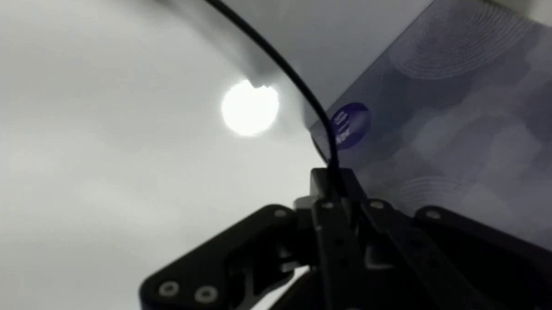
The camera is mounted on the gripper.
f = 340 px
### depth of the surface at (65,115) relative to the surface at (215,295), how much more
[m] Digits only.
0.082

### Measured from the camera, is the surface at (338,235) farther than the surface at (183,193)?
No.

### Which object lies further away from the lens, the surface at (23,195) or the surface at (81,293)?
surface at (81,293)

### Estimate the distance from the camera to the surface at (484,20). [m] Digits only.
0.161

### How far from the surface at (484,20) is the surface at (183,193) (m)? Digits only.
0.197

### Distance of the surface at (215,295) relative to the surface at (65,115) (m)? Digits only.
0.134

